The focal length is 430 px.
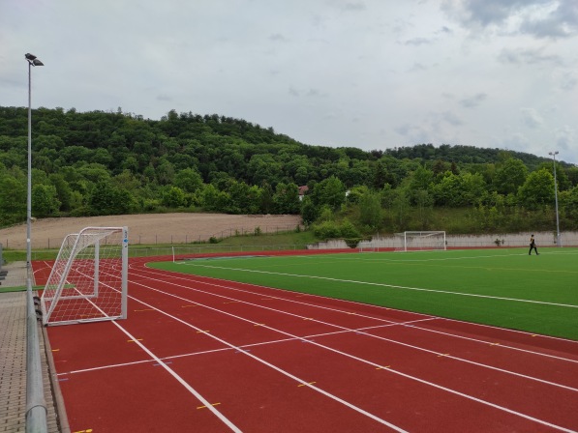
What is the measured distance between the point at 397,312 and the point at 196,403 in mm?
7173

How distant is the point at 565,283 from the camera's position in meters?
15.8

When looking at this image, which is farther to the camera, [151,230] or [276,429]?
[151,230]

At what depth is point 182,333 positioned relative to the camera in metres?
9.56

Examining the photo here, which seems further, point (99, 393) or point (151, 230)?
point (151, 230)

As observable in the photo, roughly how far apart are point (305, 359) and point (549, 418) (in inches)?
144

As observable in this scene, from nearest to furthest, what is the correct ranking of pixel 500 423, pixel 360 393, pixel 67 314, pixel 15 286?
pixel 500 423 → pixel 360 393 → pixel 67 314 → pixel 15 286

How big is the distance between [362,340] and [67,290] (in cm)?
1384

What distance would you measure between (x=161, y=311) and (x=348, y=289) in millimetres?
6830

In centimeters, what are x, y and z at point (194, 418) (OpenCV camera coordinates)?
(-111, 238, 509)

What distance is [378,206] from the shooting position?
69921 mm

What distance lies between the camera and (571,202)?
60079mm

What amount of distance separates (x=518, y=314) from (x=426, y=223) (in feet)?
200

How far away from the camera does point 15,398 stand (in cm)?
581

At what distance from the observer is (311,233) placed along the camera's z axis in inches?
2684

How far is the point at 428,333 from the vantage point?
9.01 metres

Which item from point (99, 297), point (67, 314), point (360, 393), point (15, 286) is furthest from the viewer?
point (15, 286)

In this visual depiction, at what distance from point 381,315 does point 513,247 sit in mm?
48992

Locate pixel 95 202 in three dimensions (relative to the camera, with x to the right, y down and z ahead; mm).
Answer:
(-34775, -2502, 77917)

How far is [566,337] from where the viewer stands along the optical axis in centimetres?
839

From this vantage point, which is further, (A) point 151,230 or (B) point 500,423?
(A) point 151,230

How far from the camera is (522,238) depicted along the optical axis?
187ft

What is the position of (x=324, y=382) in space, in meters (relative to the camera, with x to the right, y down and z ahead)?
(0.51, 2.37, 6.19)
